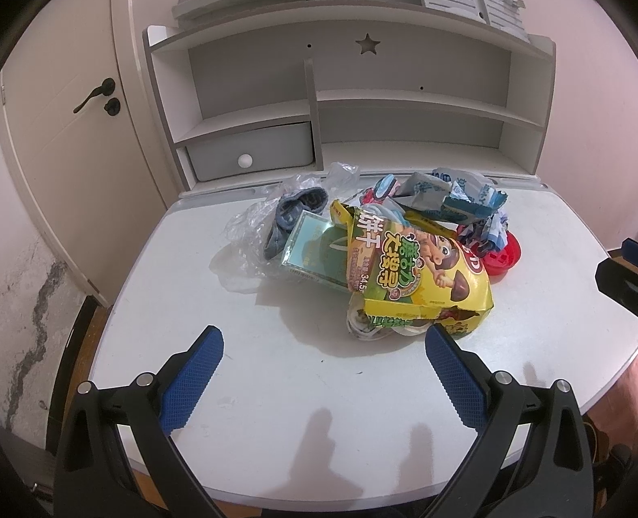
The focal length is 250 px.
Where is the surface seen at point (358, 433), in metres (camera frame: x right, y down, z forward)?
(0.026, 0.119, 0.138)

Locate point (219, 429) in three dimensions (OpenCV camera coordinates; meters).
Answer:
(-0.074, 0.127, 0.142)

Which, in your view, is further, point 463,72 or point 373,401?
point 463,72

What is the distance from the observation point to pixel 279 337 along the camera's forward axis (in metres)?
0.197

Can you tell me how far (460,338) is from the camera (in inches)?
6.98

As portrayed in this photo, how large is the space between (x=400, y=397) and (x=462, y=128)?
566 millimetres

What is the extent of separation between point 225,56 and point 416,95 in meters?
0.370

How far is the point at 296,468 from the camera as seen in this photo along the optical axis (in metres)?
0.122

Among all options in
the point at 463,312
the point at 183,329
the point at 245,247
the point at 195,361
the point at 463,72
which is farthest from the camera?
the point at 463,72

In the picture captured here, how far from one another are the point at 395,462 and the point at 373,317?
107 millimetres

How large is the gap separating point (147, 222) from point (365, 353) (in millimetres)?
743

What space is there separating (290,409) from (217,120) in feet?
1.556

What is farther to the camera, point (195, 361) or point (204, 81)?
point (204, 81)

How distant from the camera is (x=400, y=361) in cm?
17.2

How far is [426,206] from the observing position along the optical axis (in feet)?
0.713

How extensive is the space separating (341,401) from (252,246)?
19.0 cm

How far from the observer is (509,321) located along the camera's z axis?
0.178 metres

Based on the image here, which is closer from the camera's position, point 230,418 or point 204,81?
point 230,418

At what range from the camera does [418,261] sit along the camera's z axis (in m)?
0.160

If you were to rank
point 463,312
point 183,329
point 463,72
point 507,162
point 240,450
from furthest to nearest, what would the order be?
point 507,162
point 463,72
point 183,329
point 463,312
point 240,450

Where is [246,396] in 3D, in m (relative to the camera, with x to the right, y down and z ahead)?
(-0.055, 0.104, 0.162)

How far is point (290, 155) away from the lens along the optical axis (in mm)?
387

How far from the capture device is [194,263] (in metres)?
0.268
